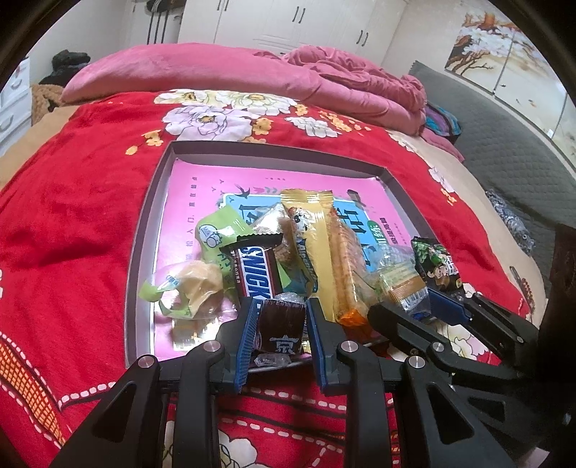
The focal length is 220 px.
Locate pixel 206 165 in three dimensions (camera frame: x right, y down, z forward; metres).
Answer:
(-0.089, -0.093, 0.230)

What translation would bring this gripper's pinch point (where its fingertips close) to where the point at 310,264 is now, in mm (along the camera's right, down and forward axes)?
(17, -24, 6)

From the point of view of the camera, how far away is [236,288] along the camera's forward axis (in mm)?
135

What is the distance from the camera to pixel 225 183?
0.22m

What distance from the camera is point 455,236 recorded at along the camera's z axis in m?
0.29

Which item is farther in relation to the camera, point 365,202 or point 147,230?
point 365,202

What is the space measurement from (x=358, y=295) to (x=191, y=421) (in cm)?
11.8

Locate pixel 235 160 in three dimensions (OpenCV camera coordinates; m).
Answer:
(-0.056, -0.102, 0.243)

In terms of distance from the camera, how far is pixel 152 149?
23.0 centimetres

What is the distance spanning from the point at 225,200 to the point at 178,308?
0.411 feet

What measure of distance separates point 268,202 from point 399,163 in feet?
1.03

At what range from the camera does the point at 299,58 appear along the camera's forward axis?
0.68 m

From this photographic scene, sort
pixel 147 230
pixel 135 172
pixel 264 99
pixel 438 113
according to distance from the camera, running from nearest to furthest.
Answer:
pixel 147 230 < pixel 135 172 < pixel 264 99 < pixel 438 113

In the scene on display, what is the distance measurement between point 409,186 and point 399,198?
0.09 meters

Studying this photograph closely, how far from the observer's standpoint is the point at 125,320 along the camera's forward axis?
0.305ft

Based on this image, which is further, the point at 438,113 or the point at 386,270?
the point at 438,113

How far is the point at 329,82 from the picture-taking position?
52.7 centimetres

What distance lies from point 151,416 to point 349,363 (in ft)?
0.23

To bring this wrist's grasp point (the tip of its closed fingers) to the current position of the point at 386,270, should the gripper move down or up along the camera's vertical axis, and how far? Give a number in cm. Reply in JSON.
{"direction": "up", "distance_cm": 2.0}

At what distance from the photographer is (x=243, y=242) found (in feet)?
0.45

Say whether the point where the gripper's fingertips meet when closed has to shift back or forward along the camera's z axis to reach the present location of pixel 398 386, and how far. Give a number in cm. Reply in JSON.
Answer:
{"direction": "back", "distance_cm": 6.7}

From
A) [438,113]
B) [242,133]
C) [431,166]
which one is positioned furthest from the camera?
[438,113]

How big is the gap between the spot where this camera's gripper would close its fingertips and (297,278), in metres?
0.03

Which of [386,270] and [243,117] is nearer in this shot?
[386,270]

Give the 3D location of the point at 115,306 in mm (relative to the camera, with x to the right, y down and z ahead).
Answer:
(-120, 42, 121)

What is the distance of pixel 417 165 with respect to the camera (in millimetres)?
420

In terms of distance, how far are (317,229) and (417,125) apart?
1.11m
